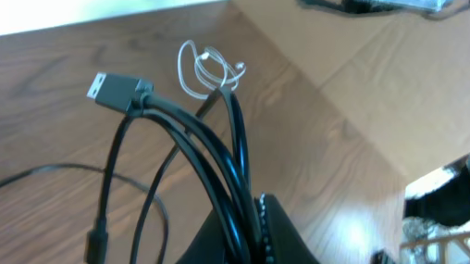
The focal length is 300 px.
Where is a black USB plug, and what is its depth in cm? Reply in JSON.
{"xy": [117, 90], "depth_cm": 12.1}
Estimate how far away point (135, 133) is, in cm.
48.6
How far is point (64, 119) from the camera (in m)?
0.434
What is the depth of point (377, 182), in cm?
81.9
